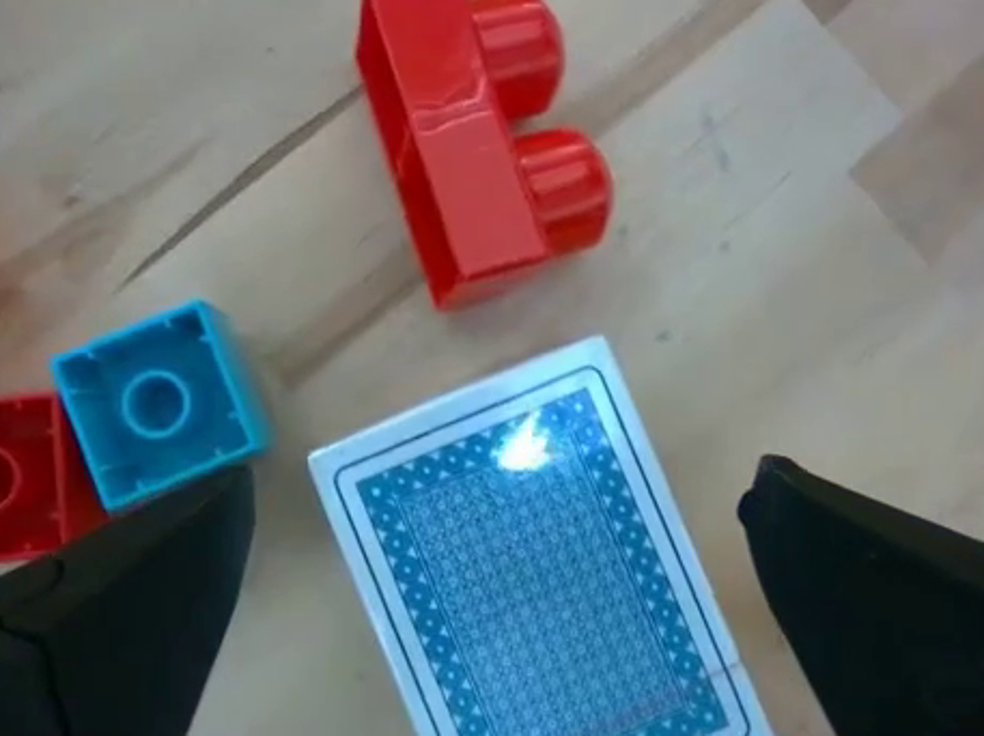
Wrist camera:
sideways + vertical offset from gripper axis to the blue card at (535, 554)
1.0 centimeters to the right, 2.7 centimeters down.

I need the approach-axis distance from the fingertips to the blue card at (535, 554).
2.1 centimeters.

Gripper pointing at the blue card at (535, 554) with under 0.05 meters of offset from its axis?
Yes.

